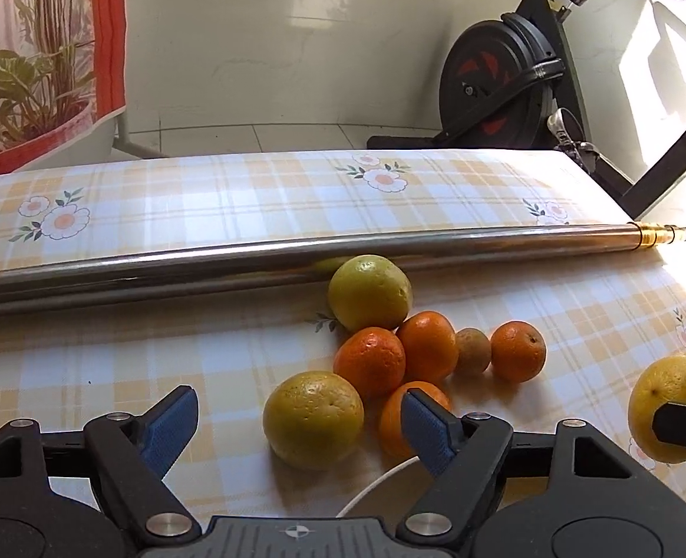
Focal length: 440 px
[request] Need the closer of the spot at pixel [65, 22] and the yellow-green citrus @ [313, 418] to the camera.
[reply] Of the spot at pixel [65, 22] and the yellow-green citrus @ [313, 418], the one in front from the camera's view is the yellow-green citrus @ [313, 418].
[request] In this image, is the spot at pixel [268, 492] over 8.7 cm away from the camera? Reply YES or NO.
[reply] YES.
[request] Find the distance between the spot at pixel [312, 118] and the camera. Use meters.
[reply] From the lens, the spot at pixel [312, 118] is about 1.384 m away.
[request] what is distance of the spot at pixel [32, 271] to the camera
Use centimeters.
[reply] Along the camera's viewing axis, the spot at pixel [32, 271] is 20.1 cm out.
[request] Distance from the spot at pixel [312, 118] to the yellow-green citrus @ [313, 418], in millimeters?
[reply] Taking depth into account, the yellow-green citrus @ [313, 418] and the spot at pixel [312, 118] are 1346 mm apart.
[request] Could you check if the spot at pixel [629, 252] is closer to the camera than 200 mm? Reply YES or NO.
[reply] NO.
